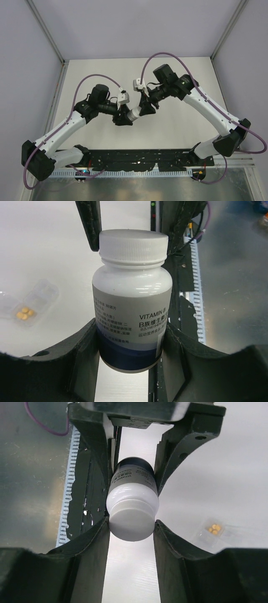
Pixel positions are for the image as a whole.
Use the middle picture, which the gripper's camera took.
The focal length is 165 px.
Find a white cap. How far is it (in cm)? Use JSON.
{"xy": [133, 242], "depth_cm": 7.8}
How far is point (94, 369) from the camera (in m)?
0.116
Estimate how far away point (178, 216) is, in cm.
8.2
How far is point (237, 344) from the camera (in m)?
0.414
